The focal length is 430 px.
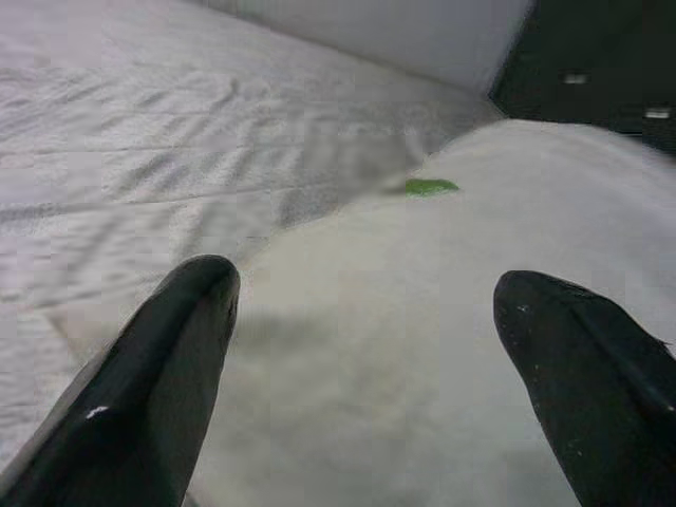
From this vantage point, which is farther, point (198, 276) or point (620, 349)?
point (198, 276)

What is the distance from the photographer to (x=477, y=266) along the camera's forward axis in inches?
7.26

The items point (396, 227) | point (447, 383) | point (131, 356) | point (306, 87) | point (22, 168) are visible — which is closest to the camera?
point (131, 356)

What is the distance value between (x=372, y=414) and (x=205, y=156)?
0.414 m

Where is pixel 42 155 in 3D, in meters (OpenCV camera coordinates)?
(-0.279, -0.091, 0.403)

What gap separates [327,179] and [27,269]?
0.340 meters

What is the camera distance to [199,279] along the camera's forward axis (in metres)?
0.086

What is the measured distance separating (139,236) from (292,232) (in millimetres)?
176

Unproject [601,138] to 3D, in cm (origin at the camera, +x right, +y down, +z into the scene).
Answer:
(20.1, -8.8, 33.1)

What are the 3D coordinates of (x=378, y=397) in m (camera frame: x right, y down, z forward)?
(0.014, 0.054, 0.159)

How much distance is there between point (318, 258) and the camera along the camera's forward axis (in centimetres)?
20.7

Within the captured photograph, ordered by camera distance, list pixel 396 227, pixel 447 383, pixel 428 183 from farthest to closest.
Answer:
pixel 428 183
pixel 396 227
pixel 447 383

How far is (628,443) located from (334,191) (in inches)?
18.81

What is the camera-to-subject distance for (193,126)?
559 mm

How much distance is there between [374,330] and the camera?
17.0 centimetres

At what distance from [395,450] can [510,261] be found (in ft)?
0.301

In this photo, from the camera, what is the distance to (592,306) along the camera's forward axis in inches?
2.98

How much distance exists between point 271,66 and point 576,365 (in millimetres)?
967

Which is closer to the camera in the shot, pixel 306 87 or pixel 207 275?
pixel 207 275

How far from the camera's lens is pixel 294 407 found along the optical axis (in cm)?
17.0

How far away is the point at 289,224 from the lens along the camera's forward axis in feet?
1.426

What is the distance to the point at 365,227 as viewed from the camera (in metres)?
0.222

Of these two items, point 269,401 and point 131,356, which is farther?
point 269,401
